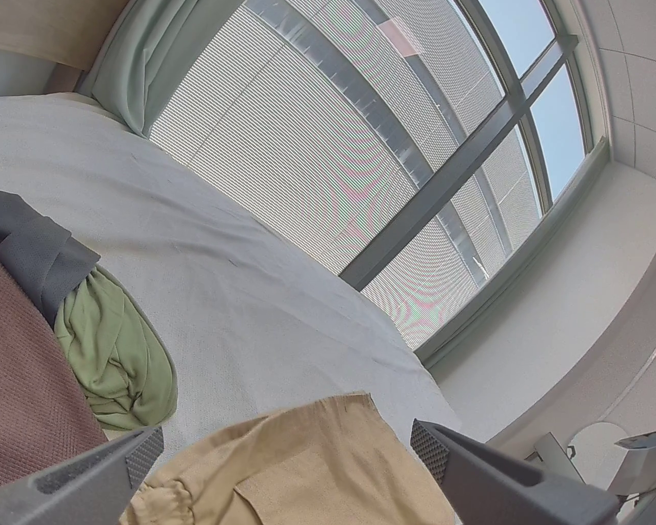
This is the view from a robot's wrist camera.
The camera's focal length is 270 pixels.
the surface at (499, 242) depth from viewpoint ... 191.7 centimeters
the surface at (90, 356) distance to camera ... 13.2 centimeters
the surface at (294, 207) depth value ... 130.4 centimeters
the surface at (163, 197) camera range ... 49.3 centimeters
